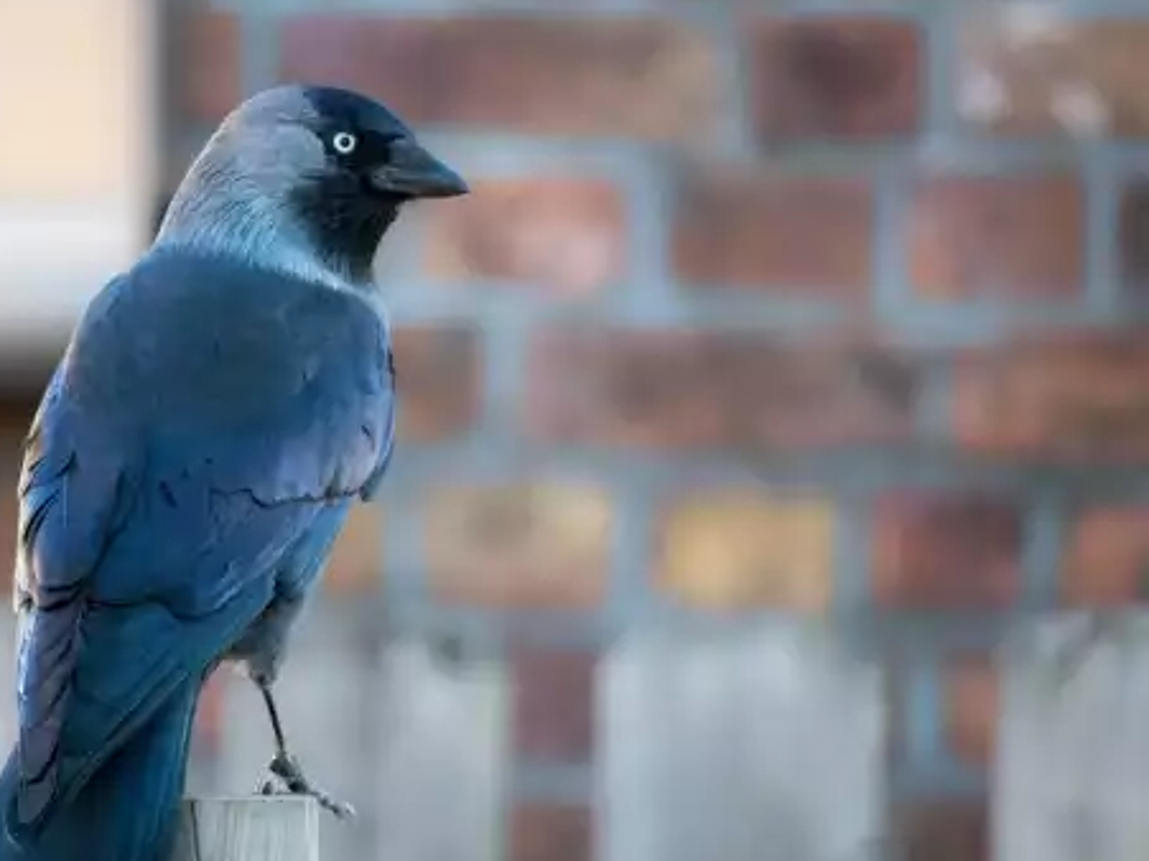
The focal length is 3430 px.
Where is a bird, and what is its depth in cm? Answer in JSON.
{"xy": [189, 490], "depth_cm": 125.5}
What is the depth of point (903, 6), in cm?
157.7
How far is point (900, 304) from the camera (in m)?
1.568
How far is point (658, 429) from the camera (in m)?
1.566
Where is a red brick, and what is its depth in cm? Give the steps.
Location: (520, 72)
Edges: (281, 47), (719, 87)
Size in pixels = √((719 − 281)² + (87 − 47)²) = 440 px
Actual size ≈ 20.2 cm
Depth = focal length × actual size ÷ size in pixels = 3430 × 20.2 ÷ 440 = 157.5 cm
